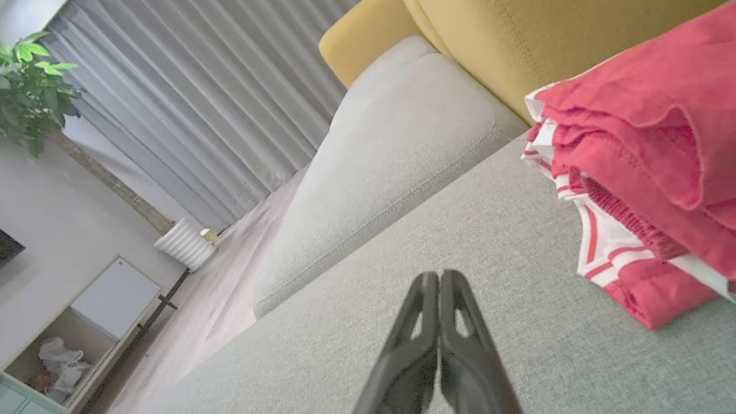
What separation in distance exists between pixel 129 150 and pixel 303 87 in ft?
5.396

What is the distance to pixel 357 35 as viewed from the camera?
2.811m

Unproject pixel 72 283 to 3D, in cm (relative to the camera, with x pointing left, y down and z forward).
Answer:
(186.3, 49.6, 291.5)

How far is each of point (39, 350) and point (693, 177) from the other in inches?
120.97

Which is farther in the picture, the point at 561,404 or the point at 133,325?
the point at 133,325

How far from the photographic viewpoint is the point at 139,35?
12.354ft

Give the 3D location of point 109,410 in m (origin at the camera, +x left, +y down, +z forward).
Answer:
(1.313, 1.041, 2.246)

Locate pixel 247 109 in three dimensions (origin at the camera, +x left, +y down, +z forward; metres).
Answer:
(1.015, -0.834, 3.950)

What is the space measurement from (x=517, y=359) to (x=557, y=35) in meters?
0.432

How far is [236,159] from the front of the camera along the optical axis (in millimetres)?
4118

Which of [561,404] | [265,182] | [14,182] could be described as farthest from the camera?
[265,182]

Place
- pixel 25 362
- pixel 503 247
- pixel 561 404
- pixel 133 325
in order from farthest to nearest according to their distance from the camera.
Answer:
pixel 133 325, pixel 25 362, pixel 503 247, pixel 561 404

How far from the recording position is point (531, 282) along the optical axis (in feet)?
0.742

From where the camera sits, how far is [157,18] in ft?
12.195

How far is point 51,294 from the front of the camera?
276.0cm

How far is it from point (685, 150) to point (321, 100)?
389.8 cm

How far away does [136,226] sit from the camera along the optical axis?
3649 mm

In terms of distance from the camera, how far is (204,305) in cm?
256.8

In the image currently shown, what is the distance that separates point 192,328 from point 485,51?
87.73 inches

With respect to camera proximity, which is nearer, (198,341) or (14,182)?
(198,341)

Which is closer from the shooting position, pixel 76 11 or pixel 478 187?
pixel 478 187

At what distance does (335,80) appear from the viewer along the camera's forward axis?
12.521ft

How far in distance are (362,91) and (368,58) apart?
0.990m
